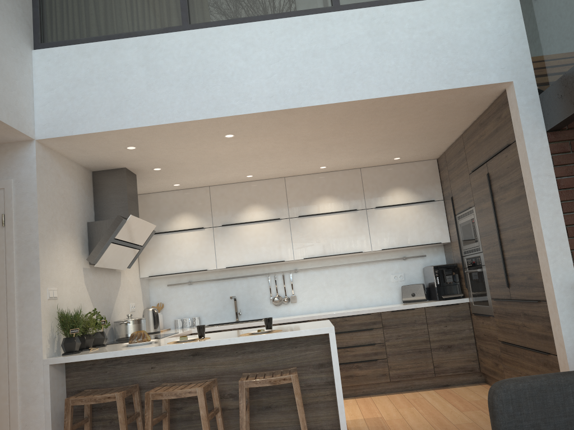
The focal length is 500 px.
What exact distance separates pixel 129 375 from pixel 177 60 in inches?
90.8

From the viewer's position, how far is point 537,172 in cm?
341

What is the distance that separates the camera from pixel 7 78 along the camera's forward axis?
3.33 meters

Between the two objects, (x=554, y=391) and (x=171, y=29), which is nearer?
(x=554, y=391)

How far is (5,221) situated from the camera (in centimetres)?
351

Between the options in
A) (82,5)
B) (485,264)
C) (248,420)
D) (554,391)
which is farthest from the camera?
(485,264)

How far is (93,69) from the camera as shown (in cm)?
367

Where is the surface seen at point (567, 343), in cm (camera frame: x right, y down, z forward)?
(183, 84, 324)

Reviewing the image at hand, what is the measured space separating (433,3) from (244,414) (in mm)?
3139

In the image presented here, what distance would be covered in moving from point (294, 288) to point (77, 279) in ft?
8.21

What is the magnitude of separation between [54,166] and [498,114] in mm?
3449

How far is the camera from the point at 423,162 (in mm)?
5576

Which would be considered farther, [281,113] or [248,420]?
[281,113]

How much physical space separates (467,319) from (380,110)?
2495mm

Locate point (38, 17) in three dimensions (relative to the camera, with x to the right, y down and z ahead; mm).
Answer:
(-1883, -1504, 3773)

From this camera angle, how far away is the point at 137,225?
14.8 ft

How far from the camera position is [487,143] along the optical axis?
410 cm

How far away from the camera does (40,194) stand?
359cm

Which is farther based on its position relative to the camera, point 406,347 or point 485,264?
point 406,347

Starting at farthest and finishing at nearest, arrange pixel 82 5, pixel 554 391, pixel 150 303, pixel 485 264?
pixel 150 303
pixel 485 264
pixel 82 5
pixel 554 391

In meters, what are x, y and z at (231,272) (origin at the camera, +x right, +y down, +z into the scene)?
(-0.65, 0.67, 5.80)

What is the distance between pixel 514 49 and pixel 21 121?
351cm

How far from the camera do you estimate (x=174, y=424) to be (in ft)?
11.4
